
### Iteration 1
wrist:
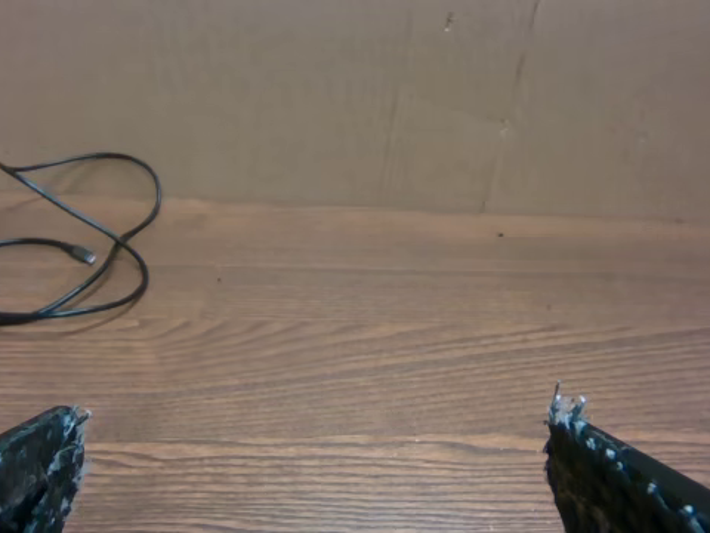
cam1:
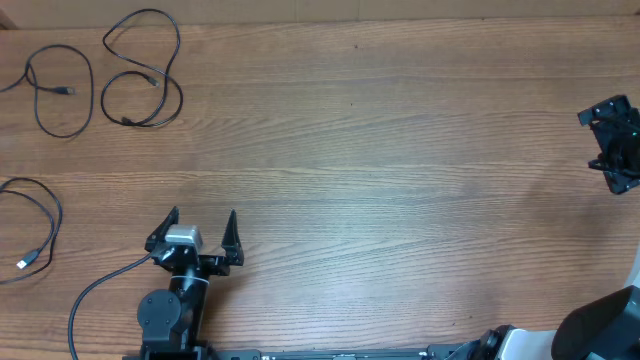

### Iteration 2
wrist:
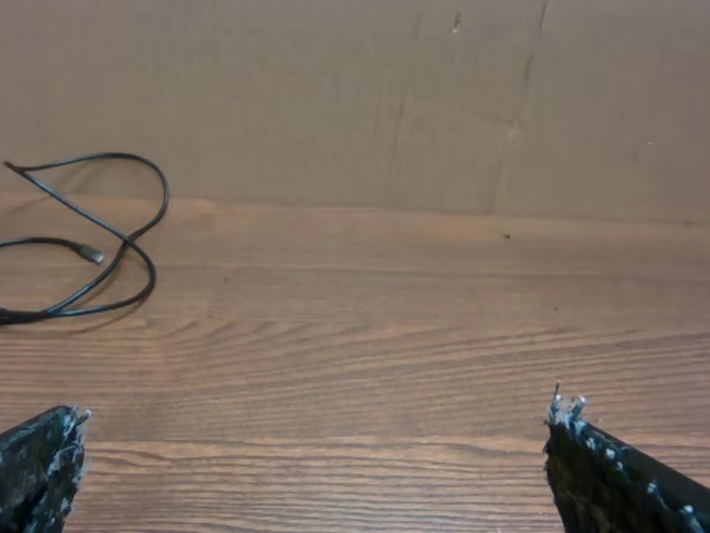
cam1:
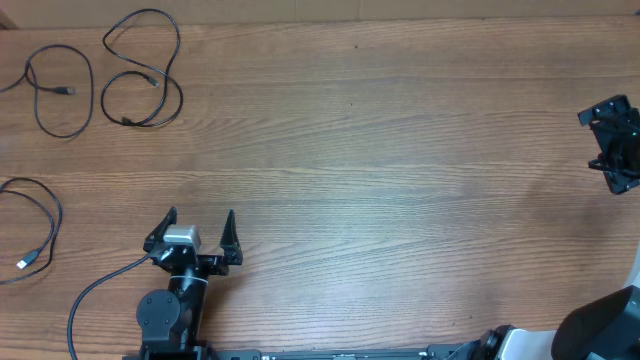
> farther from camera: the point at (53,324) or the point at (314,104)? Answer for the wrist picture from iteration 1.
the point at (314,104)
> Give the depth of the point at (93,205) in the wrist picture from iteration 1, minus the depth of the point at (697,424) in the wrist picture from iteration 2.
19.1 cm
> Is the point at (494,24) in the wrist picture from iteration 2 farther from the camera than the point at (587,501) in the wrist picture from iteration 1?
yes
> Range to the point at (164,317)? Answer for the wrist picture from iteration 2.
~38.4 cm
